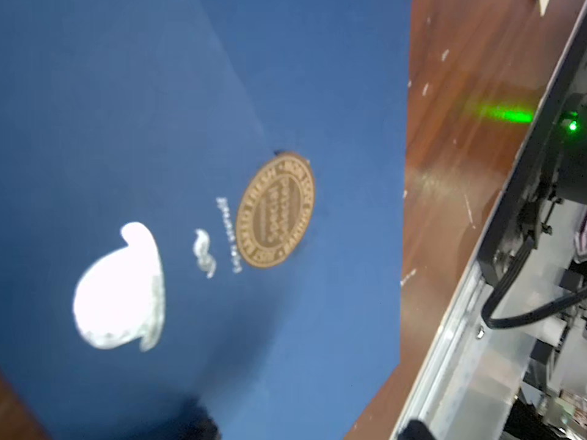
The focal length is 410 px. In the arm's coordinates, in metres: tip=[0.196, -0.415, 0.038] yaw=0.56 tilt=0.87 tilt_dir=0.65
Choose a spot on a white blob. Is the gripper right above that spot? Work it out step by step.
White blob: pixel (118, 298)
Spot straight below the gripper: (248, 381)
Error right in the picture ~ -0.028 m
Error up in the picture ~ 0.041 m
Picture right, in the arm's axes = (cos(yaw), sin(yaw)) = (cos(0.56), sin(0.56)) = (0.847, 0.531)
Picture up, in the arm's axes = (-sin(yaw), cos(yaw)) = (-0.531, 0.847)
Move = error right * picture right + error up * picture up = -0.028 * (0.847, 0.531) + 0.041 * (-0.531, 0.847) = (-0.045, 0.020) m
Goal = tip + move = (0.196, -0.415) + (-0.045, 0.020) = (0.151, -0.395) m
Distance to move = sqrt((-0.045)**2 + 0.020**2) = 0.049 m
Lined up (within 0.02 m)? 0.049 >= 0.02, so no
